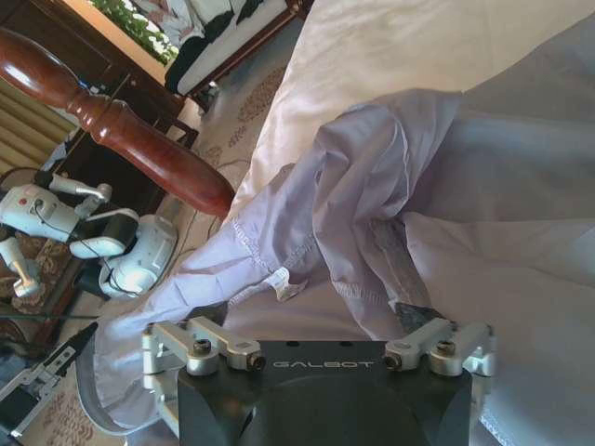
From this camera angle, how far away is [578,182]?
0.216 metres

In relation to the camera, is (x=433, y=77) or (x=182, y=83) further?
(x=182, y=83)

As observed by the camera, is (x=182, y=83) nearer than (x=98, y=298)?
No

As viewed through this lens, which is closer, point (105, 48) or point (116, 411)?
point (116, 411)

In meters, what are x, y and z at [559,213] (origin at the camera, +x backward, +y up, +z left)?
(-0.216, 0.007, -0.160)

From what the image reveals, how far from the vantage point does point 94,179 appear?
9.068ft

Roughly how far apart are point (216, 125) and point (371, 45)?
296.6cm

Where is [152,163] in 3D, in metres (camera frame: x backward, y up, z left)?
(-0.713, 0.120, 0.277)

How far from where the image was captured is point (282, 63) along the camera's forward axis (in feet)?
9.718

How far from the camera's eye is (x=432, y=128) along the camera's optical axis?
252 mm

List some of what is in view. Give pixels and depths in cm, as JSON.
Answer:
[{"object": "coat stand", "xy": [121, 130], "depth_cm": 66.6}, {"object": "small white label", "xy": [284, 283], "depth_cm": 32.1}, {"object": "jacket", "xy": [372, 186], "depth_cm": 26.6}]

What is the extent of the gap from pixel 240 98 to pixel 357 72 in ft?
9.714

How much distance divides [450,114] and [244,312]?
0.234 metres

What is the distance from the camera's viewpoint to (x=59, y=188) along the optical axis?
91.73 inches

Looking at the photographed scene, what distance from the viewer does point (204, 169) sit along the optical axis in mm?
756

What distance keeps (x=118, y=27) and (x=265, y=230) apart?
5.391 metres

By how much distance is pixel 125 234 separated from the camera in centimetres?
213.4

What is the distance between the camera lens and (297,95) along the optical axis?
0.621m
